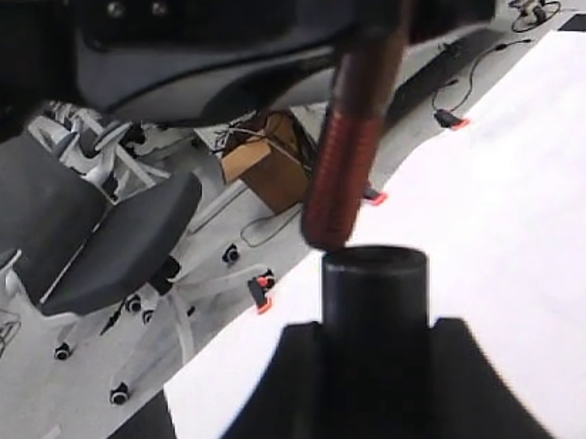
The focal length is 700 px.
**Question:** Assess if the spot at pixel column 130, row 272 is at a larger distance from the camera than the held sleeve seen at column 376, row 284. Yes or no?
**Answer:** Yes.

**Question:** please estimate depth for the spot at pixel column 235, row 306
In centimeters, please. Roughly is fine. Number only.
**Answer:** 232

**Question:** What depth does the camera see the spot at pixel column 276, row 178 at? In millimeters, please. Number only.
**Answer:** 2580

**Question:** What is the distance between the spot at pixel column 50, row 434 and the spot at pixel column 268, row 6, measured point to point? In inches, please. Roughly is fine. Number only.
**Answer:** 105

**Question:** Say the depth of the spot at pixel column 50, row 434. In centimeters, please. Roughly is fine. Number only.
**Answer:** 254

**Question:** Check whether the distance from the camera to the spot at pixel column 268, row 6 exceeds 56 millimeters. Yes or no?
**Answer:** Yes.

